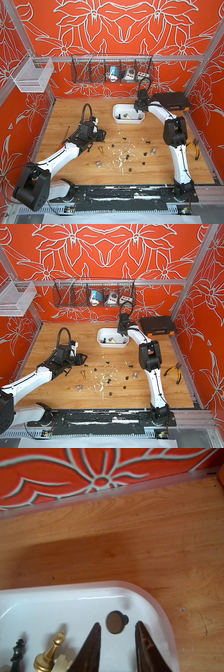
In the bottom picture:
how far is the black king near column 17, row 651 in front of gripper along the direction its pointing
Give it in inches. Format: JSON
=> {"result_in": 1.3}
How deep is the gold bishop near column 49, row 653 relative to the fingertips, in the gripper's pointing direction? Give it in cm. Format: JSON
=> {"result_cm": 2.7}
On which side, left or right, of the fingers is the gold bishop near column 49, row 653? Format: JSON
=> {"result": "left"}
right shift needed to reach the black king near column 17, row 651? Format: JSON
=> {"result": false}
